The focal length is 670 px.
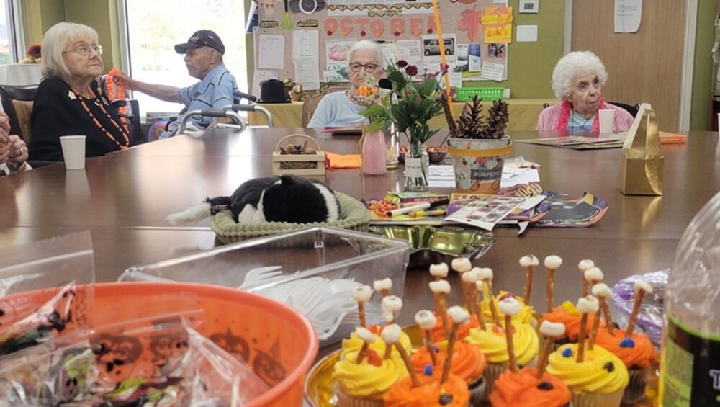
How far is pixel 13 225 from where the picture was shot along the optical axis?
124cm

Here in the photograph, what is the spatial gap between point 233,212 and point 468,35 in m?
4.33

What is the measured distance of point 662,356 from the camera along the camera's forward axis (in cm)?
40

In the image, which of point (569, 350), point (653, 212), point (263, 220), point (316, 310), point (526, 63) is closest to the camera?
point (569, 350)

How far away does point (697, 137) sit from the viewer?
2488mm

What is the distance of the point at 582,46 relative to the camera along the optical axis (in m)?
5.16

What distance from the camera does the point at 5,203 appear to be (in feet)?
4.75

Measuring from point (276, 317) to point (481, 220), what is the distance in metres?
0.76

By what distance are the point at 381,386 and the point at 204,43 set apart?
164 inches

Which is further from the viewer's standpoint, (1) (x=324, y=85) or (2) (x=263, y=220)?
(1) (x=324, y=85)

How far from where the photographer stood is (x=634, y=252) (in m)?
0.97

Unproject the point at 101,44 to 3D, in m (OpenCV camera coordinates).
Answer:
(-2.32, -1.43, 6.00)

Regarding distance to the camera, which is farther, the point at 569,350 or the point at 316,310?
the point at 316,310

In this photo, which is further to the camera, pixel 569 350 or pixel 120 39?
pixel 120 39

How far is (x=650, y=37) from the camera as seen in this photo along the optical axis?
497cm

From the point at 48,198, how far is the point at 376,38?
159 inches

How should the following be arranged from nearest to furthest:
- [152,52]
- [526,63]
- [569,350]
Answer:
[569,350] → [526,63] → [152,52]

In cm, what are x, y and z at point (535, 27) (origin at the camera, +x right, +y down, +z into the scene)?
(134, -134, 510)

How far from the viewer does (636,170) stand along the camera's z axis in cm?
142

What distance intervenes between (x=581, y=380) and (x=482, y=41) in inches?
195

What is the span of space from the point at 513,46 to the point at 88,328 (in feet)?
16.7

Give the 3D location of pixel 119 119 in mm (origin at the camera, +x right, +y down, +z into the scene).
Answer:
(-1127, -392, 3127)

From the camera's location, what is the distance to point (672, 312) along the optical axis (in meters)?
0.39
